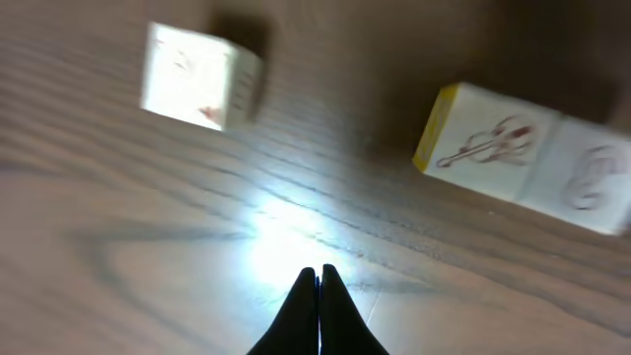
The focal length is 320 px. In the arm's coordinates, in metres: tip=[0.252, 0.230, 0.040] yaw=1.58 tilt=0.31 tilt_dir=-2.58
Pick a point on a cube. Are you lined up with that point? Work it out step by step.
Cube: at (577, 190)
Where the gripper would land: (332, 233)
Offset right in the image ≈ 0.080 m
Offset up in the image ≈ 0.029 m
Image right, in the arm's axes = (cos(yaw), sin(yaw)) = (cos(1.58), sin(1.58)) = (-0.009, 1.000)
Image up, in the arm's axes = (-sin(yaw), cos(yaw)) = (-1.000, -0.009)
Move = offset right × image right + offset up × image up = 0.080 × (-0.009, 1.000) + 0.029 × (-1.000, -0.009) = (-0.030, 0.080) m
Goal = tip + move = (0.252, 0.230) + (-0.030, 0.080) = (0.222, 0.310) m
Length of the move = √((-0.030)² + 0.080²) = 0.085 m
Lined up (within 0.02 m)? 0.085 ≥ 0.02, so no
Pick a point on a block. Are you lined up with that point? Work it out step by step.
Block: at (202, 72)
Where the gripper would land: (332, 233)
Offset right in the image ≈ -0.043 m
Offset up in the image ≈ 0.067 m
Image right, in the arm's axes = (cos(yaw), sin(yaw)) = (cos(1.58), sin(1.58)) = (-0.009, 1.000)
Image up, in the arm's axes = (-sin(yaw), cos(yaw)) = (-1.000, -0.009)
Move = offset right × image right + offset up × image up = -0.043 × (-0.009, 1.000) + 0.067 × (-1.000, -0.009) = (-0.067, -0.044) m
Goal = tip + move = (0.252, 0.230) + (-0.067, -0.044) = (0.185, 0.186) m
Length of the move = √((-0.067)² + (-0.044)²) = 0.080 m
Lined up (within 0.02 m)? 0.080 ≥ 0.02, so no
